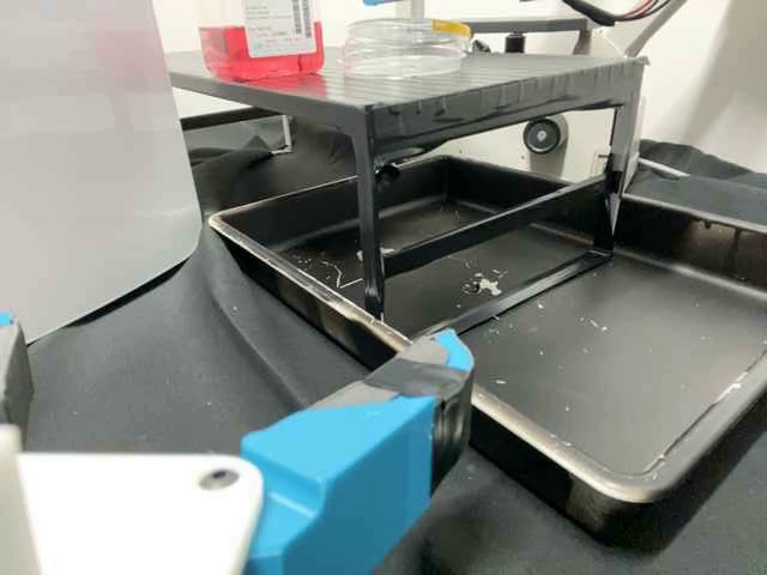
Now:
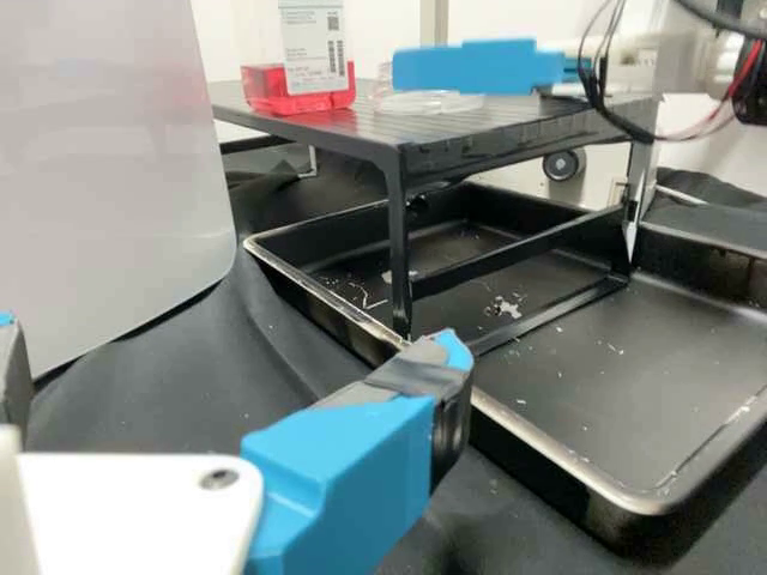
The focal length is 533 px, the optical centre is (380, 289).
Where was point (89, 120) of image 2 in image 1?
[29, 85]
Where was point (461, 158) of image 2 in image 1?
[435, 122]
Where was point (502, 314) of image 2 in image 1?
[482, 291]
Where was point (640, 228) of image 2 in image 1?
[623, 200]
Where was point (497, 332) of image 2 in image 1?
[477, 310]
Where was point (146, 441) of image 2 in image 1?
[99, 433]
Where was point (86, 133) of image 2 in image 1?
[27, 100]
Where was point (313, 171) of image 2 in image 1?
[287, 148]
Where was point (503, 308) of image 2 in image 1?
[483, 285]
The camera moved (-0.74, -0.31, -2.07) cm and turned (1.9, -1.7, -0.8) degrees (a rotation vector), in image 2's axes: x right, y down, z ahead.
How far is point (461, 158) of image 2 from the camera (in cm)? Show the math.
Same point in image 1: (435, 122)
Lens distortion: small
With the camera's turn undone = (435, 122) rotated by (-1.9, 1.7, 0.8) degrees = (453, 142)
Shift in y = 142 - 158 = -16 px
Pixels from centre = 142 - 289 = -147 px
Depth = (focal length · move down - pixels from centre · move ahead) / shift = (533 · (-0.31) - (-147) · (-2.07)) / (-16) = (-165.23 - 304.29) / (-16) = -469.52 / (-16) = 29.3 cm
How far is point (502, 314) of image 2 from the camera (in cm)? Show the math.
Same point in image 1: (482, 291)
Lens distortion: small
With the camera's turn undone = (482, 291) rotated by (-1.9, 1.7, 0.8) degrees = (498, 310)
Shift in x = 498 - 502 = -4 px, too small to triangulate
Depth ≈ 42.5 cm
